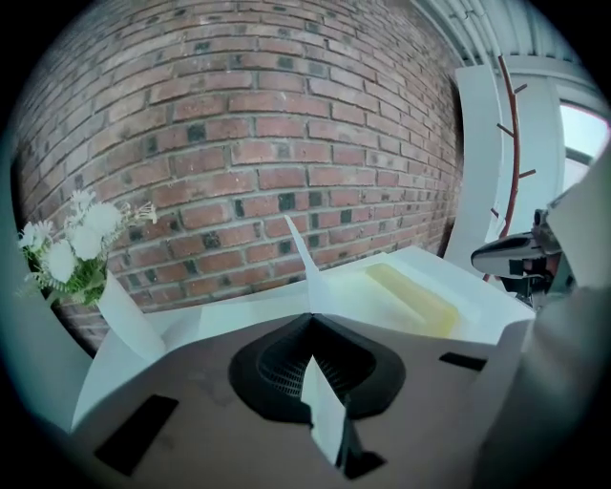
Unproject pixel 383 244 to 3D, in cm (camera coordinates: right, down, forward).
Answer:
(30.5, 0.2, 54.5)

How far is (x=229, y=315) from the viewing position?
276 millimetres

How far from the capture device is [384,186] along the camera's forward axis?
44.6 centimetres

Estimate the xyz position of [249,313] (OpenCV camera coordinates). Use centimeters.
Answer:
(-12.8, 15.5, 28.7)

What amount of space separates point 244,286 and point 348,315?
279mm

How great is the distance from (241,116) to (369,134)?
0.353 m

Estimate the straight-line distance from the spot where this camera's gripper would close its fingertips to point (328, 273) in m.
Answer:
0.263

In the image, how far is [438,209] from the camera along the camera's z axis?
688mm

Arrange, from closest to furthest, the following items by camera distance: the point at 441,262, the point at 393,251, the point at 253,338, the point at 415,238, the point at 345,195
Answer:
the point at 253,338 < the point at 345,195 < the point at 441,262 < the point at 393,251 < the point at 415,238

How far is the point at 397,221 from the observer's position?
538 millimetres

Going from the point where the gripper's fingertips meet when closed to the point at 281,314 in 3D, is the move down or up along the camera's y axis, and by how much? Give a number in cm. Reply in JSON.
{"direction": "down", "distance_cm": 10.4}

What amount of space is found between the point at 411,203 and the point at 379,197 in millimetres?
234

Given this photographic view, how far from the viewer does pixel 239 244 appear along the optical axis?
32.7 cm

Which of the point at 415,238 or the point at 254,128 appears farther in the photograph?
the point at 415,238

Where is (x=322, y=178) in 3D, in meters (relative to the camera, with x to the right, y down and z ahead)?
(0.037, -0.168, 0.350)

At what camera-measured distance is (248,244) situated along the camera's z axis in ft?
1.109

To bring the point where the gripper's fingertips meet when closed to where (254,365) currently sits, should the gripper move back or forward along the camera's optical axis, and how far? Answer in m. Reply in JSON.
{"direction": "back", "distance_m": 0.066}

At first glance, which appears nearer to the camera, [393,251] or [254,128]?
[254,128]

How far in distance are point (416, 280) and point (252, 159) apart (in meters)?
0.480

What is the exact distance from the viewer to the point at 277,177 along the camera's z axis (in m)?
0.307

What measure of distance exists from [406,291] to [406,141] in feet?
1.738

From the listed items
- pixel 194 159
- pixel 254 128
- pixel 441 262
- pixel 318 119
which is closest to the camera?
pixel 194 159

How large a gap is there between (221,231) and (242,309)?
18.4cm

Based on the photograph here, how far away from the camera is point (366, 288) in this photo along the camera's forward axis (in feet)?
1.180

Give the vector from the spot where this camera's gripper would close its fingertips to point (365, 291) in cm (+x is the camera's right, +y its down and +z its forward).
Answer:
(14.2, 7.3, 24.2)

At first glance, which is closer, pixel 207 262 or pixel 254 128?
pixel 254 128

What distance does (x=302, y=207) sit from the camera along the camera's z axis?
1.179 feet
